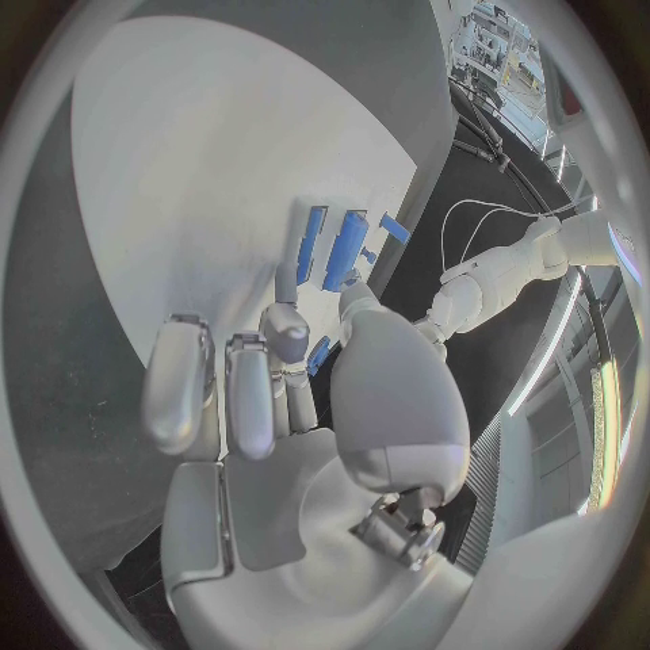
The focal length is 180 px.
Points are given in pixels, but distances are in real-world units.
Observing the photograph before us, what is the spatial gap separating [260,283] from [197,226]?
0.205ft

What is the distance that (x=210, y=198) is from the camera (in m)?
0.07

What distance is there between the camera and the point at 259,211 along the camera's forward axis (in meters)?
0.10

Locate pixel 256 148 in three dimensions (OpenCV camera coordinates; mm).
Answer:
(-30, -69, 71)

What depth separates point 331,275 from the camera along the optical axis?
6.67 inches

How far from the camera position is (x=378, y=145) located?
5.61 inches

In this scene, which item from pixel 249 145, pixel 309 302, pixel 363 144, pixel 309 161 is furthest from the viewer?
pixel 309 302

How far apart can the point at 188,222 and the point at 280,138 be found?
0.06m

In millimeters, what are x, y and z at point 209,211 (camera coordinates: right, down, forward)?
(-52, -43, 71)

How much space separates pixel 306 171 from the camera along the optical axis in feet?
0.34

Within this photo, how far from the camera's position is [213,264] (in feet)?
0.29

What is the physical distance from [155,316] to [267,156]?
8.9cm

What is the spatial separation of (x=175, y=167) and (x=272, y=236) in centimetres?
7.0

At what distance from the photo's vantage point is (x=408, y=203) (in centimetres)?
33.3

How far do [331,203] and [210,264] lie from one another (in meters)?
0.10

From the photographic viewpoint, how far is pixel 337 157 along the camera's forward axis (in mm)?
116

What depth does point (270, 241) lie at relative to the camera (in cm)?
11.4

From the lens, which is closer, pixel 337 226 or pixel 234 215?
pixel 234 215

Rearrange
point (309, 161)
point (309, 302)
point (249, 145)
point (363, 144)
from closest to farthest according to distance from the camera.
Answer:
point (249, 145) → point (309, 161) → point (363, 144) → point (309, 302)

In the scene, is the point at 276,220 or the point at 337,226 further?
the point at 337,226

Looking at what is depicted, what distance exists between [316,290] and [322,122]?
14.1cm

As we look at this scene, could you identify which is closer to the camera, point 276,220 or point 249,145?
point 249,145

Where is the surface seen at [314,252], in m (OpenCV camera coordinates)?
(-0.003, -0.047, 0.145)
